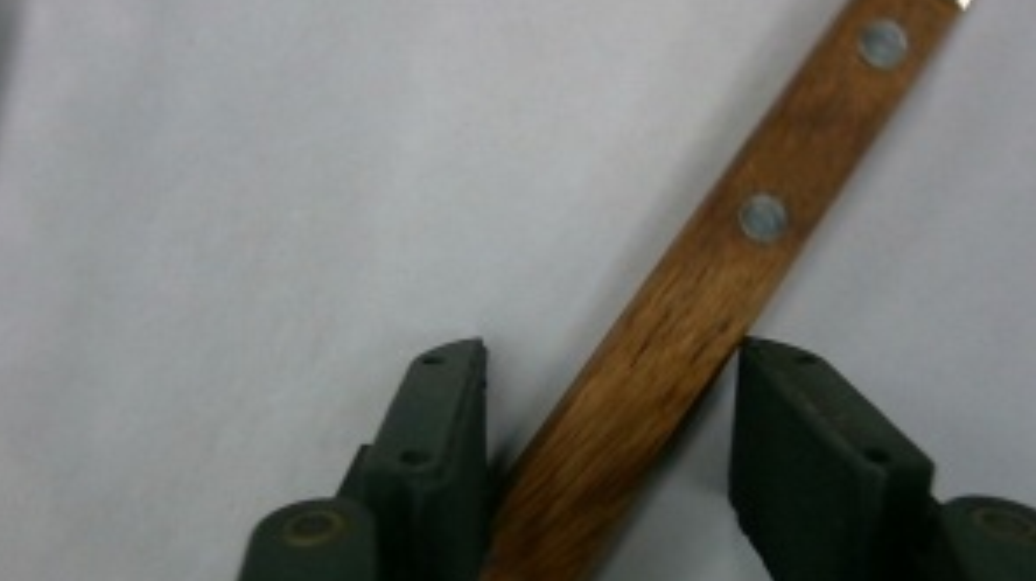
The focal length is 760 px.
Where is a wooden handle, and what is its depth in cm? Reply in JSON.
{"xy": [649, 372], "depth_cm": 10.2}
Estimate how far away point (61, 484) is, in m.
0.11
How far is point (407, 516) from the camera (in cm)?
6.9
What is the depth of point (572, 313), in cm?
10.8
